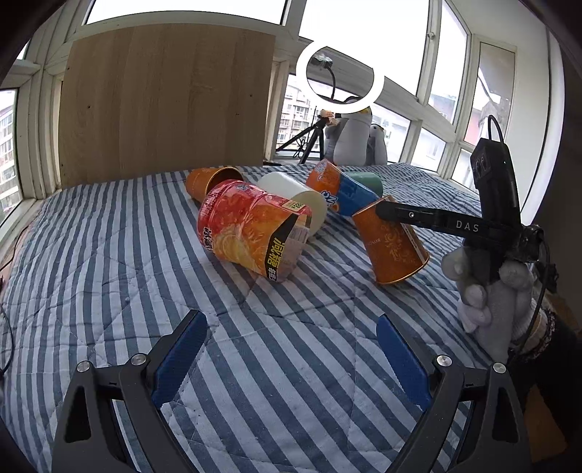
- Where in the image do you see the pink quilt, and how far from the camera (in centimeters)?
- not found
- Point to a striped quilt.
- (109, 255)
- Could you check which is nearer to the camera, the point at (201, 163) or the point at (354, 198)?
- the point at (354, 198)
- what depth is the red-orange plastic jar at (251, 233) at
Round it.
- approximately 19 centimetres
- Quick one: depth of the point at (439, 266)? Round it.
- approximately 31 centimetres
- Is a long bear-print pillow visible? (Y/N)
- N
